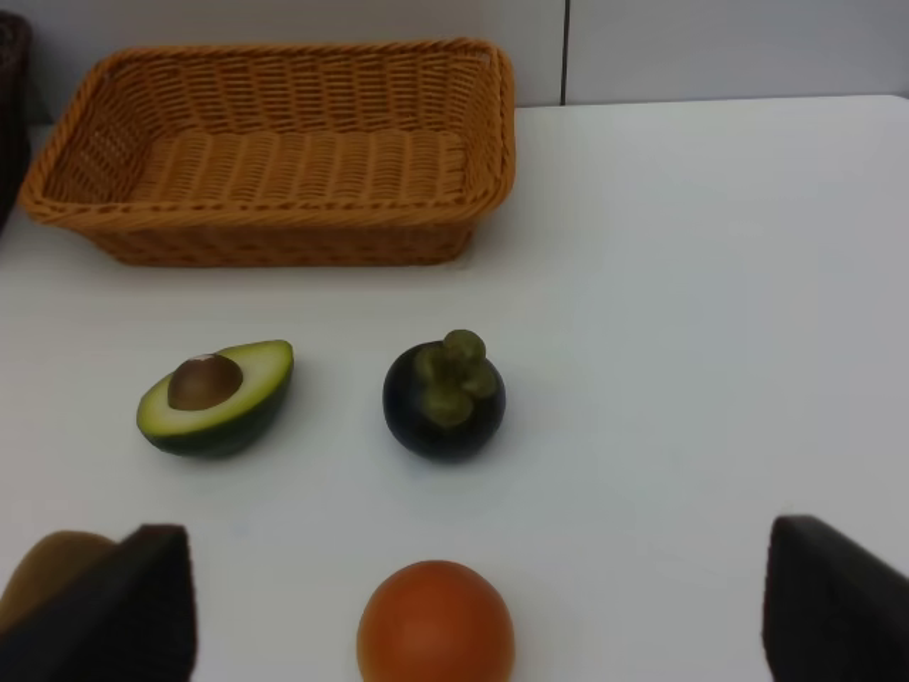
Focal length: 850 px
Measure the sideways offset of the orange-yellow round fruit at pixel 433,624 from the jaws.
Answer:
left by 0.4 inches
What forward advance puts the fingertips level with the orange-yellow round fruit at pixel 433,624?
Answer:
6.6 inches
